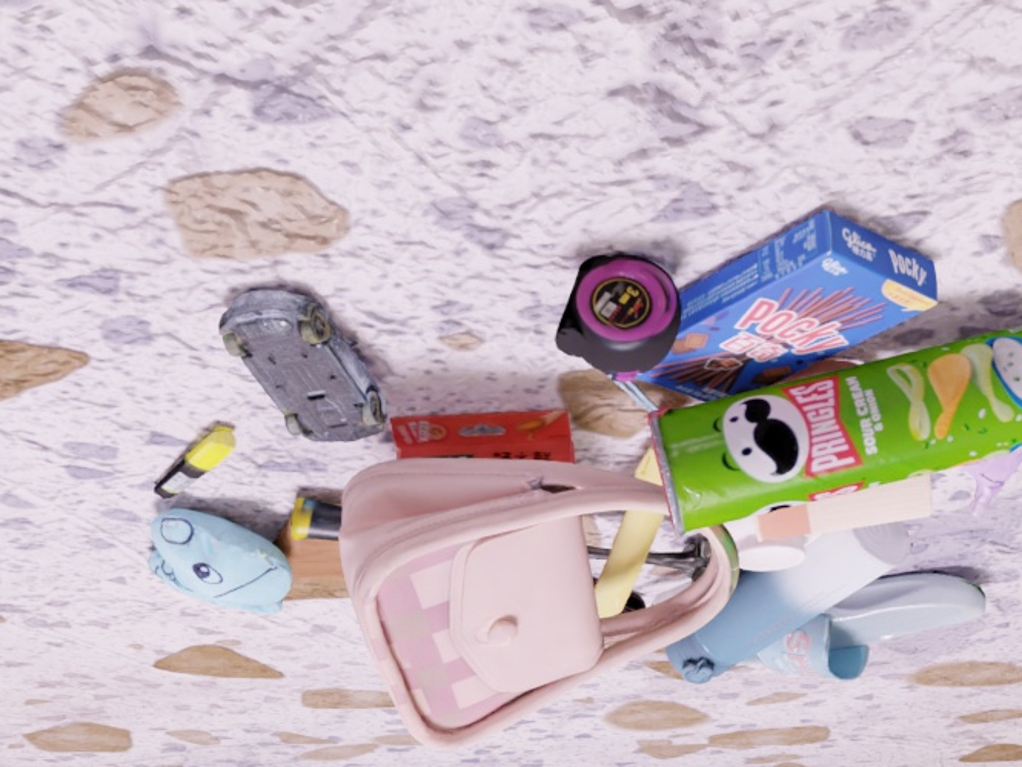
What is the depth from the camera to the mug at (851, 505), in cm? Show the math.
Edges: (836, 359), (836, 531)
Real size parallel to the image plane ≈ 10.3 cm
Size in the image = 531 - 359 = 172 px
Focal length ≈ 1410 px
Depth = focal length * real size / size in the image = 1410 * 10.3 / 172 = 84.4 cm
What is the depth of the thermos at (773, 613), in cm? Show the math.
Edges: (673, 666), (898, 524)
Real size parallel to the image plane ≈ 20.0 cm
Size in the image = sqrt((898 - 673)^2 + (666 - 524)^2) = 266 px
Depth = focal length * real size / size in the image = 1410 * 20.0 / 266 = 106.0 cm
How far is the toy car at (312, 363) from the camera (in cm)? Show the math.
Edges: (247, 289), (361, 438)
Real size parallel to the image plane ≈ 10.1 cm
Size in the image = sqrt((361 - 247)^2 + (438 - 289)^2) = 188 px
Depth = focal length * real size / size in the image = 1410 * 10.1 / 188 = 75.8 cm
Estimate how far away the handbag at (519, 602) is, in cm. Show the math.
Edges: (345, 585), (736, 585)
Real size parallel to the image plane ≈ 24.1 cm
Size in the image = 736 - 345 = 391 px
Depth = focal length * real size / size in the image = 1410 * 24.1 / 391 = 86.9 cm
